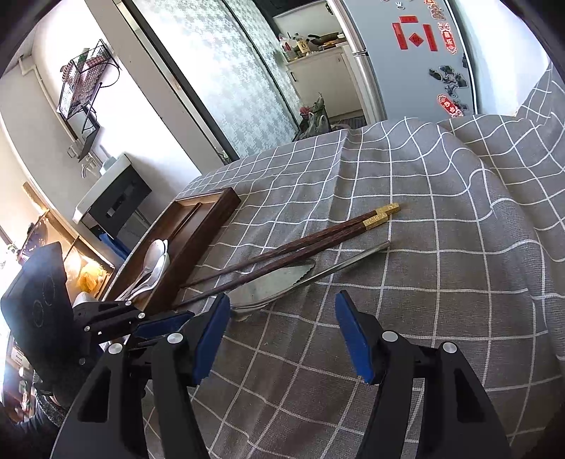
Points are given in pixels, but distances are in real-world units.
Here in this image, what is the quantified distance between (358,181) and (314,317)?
0.497ft

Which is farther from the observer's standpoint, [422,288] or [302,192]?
[302,192]

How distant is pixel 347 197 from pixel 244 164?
0.262m

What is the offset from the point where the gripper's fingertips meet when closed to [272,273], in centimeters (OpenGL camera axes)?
(-1.0, 0.5, -5.8)

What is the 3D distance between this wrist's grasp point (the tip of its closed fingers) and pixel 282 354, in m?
0.044

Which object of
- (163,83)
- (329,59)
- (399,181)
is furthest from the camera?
(329,59)

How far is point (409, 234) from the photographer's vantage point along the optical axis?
0.493 feet

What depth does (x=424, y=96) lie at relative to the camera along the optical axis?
48.3cm

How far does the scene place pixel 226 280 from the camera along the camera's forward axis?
0.211m

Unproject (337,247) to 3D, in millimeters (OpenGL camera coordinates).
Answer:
(47, -8, -177)

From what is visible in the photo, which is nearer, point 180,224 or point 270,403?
point 270,403

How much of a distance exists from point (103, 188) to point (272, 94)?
128.7cm

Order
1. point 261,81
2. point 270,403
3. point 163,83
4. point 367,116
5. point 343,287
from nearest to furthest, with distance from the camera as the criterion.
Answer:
point 270,403
point 343,287
point 163,83
point 367,116
point 261,81

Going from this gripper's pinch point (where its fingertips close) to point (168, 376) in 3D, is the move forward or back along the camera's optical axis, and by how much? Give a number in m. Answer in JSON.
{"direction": "back", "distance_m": 0.076}

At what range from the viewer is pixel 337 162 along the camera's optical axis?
25.8 cm

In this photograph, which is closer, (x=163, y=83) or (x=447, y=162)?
(x=447, y=162)

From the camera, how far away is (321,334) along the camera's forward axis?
0.134m

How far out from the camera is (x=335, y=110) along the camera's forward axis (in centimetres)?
174.4

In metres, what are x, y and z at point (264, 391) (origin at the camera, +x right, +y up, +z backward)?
(-0.012, -0.104, -0.120)

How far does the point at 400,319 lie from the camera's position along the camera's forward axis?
0.115 m

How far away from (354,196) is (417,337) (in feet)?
0.483

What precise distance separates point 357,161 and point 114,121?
986mm

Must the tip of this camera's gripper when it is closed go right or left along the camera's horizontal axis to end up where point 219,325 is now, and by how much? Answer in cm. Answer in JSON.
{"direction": "left", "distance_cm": 3.1}

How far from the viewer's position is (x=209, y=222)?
0.271 m

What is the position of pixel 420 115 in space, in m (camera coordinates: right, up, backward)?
(0.479, 0.423, -0.544)

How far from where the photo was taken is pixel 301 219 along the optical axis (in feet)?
0.726

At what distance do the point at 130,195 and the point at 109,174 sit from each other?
16.0 cm
